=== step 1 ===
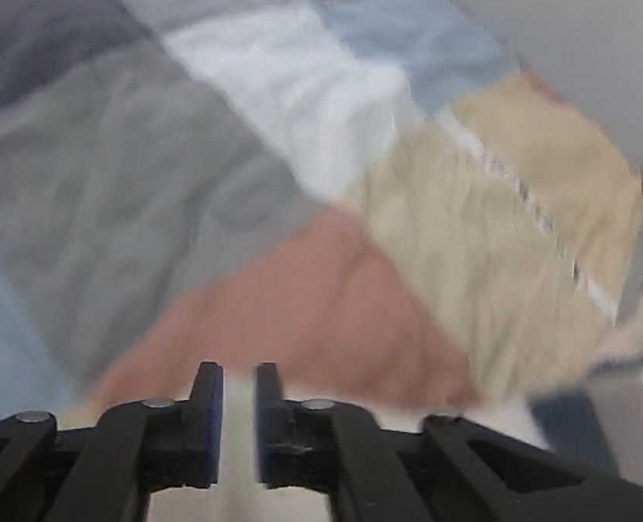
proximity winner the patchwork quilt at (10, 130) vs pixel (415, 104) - the patchwork quilt at (10, 130)
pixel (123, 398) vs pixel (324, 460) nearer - pixel (324, 460)
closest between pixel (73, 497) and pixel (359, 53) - pixel (73, 497)
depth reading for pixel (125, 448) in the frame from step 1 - 83 mm
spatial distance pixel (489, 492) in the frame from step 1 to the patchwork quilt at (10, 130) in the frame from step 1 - 259 mm
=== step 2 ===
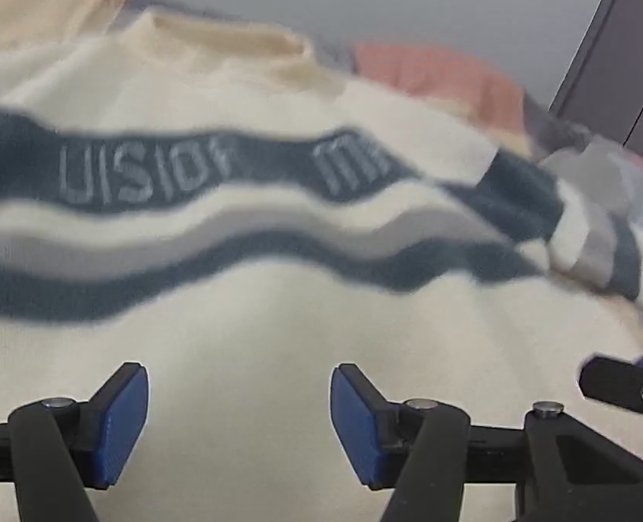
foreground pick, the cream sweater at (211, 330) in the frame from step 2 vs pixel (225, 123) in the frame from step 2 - the cream sweater at (211, 330) in the frame from step 2
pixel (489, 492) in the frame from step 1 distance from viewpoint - 73 mm
